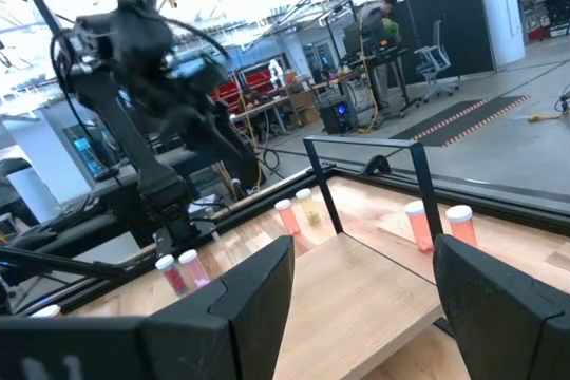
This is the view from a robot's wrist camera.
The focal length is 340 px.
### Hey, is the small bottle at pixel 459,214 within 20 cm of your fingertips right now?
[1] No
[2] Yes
[1]

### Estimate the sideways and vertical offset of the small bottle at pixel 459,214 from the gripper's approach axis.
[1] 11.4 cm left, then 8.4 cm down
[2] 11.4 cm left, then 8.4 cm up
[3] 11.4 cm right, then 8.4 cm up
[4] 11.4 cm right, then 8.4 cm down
[4]

